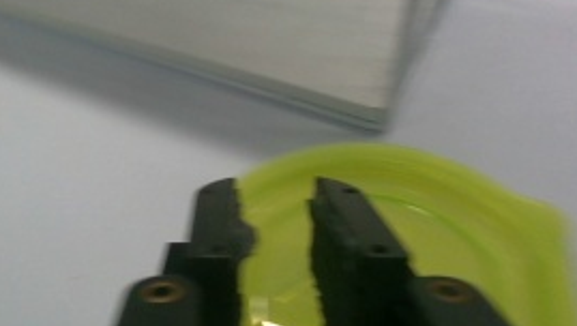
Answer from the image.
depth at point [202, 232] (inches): 3.3
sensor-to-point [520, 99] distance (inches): 10.4
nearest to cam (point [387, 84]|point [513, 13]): point [387, 84]
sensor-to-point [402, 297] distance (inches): 3.1
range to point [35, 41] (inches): 12.3
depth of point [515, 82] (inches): 10.8
